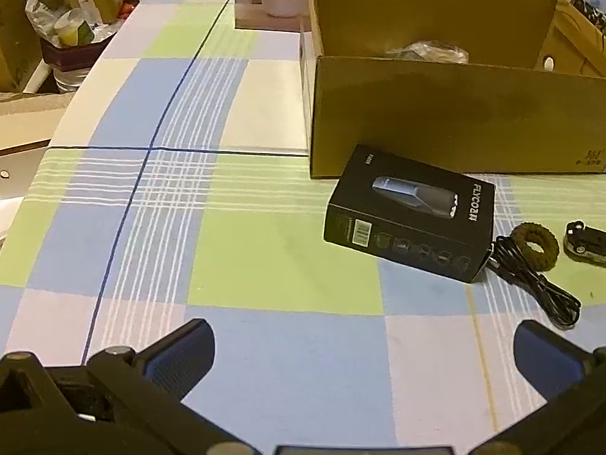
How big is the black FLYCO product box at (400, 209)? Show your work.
Physical span ≈ 12.7 cm
Opposite edges: (335, 190), (492, 236)
Span in the image = sqrt((492 - 335)^2 + (236 - 190)^2) = 164 px
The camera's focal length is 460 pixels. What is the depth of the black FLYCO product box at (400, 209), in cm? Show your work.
Depth = focal length * physical span / span in the image = 460 * 12.7 / 164 = 35.6 cm
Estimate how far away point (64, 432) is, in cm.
5.5
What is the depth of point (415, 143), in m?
0.403
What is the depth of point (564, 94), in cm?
37.9
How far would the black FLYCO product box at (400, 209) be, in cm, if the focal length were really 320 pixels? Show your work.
Depth = focal length * physical span / span in the image = 320 * 12.7 / 164 = 24.8 cm
